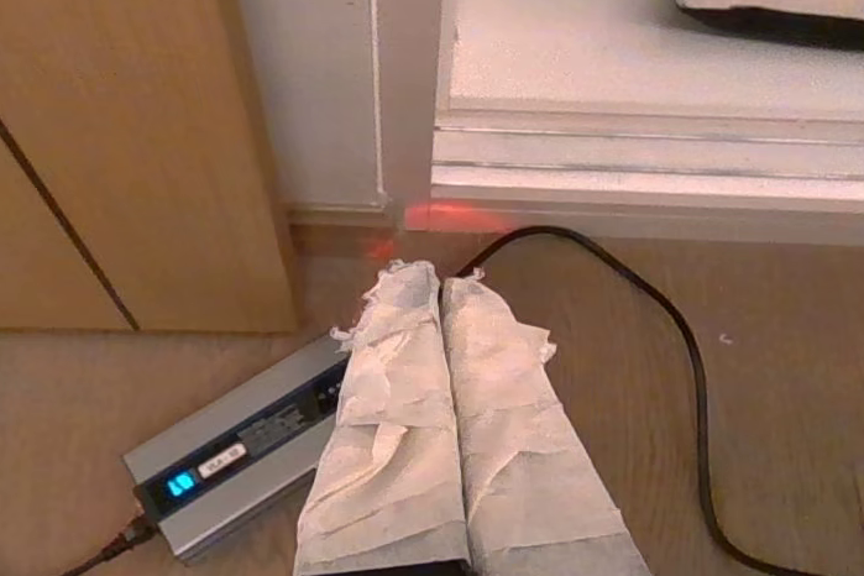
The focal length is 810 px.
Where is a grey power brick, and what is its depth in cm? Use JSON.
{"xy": [235, 466], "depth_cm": 69.4}
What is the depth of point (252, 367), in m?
0.789
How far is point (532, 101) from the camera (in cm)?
81.5
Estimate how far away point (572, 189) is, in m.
0.784
